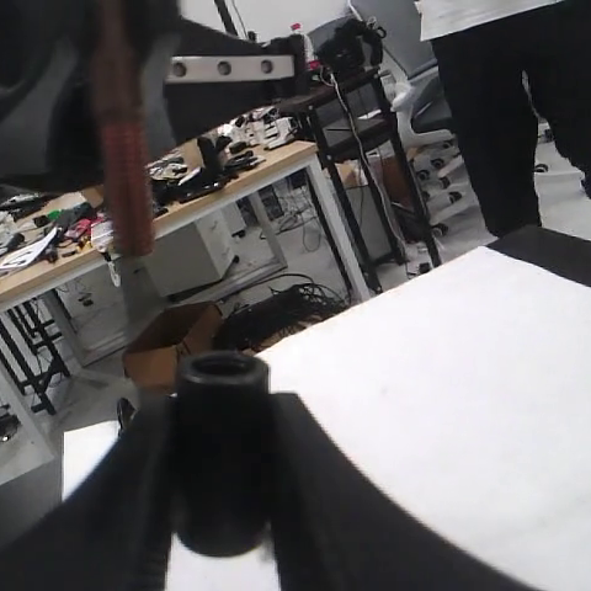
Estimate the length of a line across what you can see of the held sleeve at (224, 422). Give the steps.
Real span ~ 3.5 cm
Edge pixels: (223, 351), (227, 556)
Span in the image = sqrt((227 - 223)**2 + (556 - 351)**2) = 205 px
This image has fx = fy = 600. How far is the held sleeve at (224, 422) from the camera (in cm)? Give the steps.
Depth = focal length * real span / span in the image = 600 * 3.5 / 205 = 10.2 cm
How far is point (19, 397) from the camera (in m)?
2.036
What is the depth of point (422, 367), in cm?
61.8
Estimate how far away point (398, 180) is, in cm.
254.9
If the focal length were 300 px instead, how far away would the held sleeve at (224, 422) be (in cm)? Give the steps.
Depth = focal length * real span / span in the image = 300 * 3.5 / 205 = 5.1 cm
